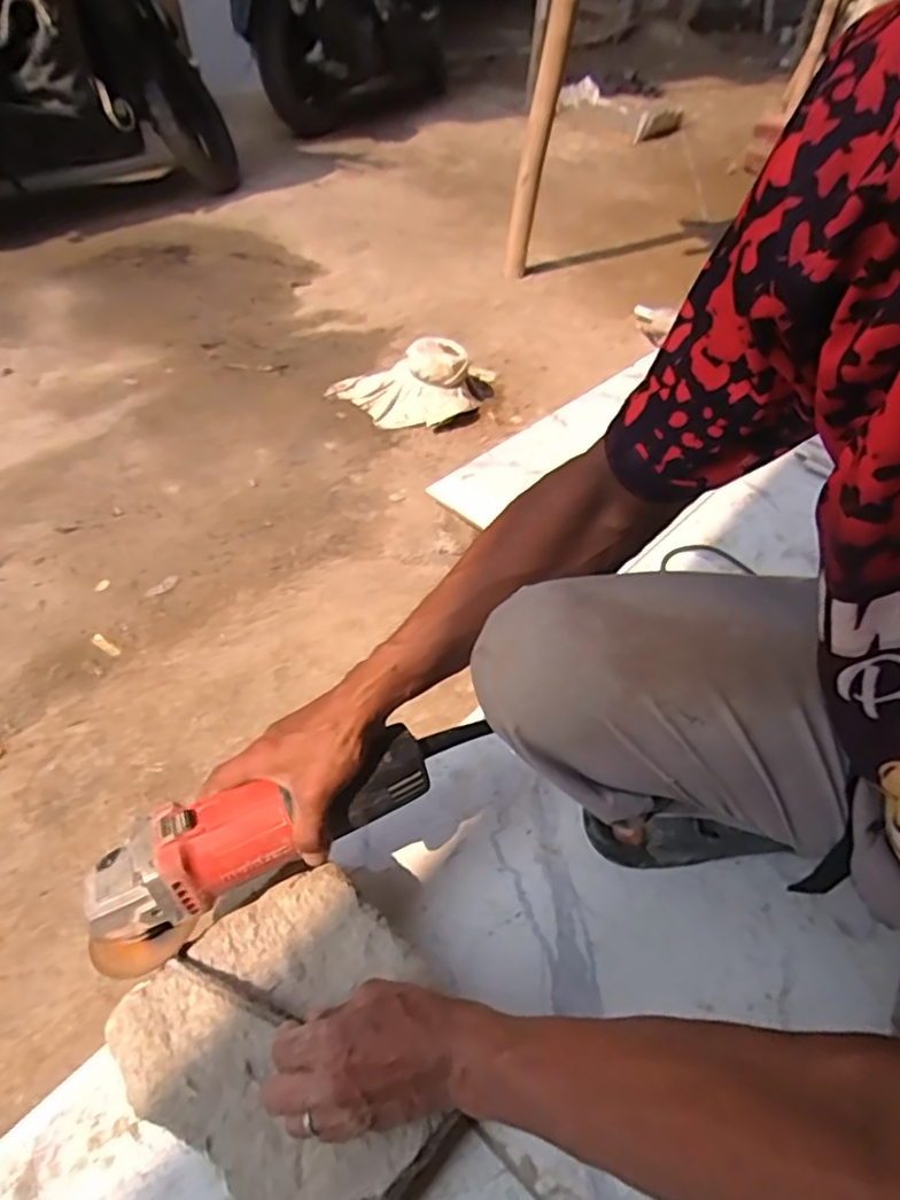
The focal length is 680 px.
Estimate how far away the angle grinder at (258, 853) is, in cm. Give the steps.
Edge pixels: (93, 966), (476, 715)
Real span ≈ 32.9 cm
Apparent span = √((476 - 93)² + (966 - 715)²) = 458 px
Distance from the camera = focal length × real span / apparent span = 680 × 32.9 / 458 = 48.8 cm
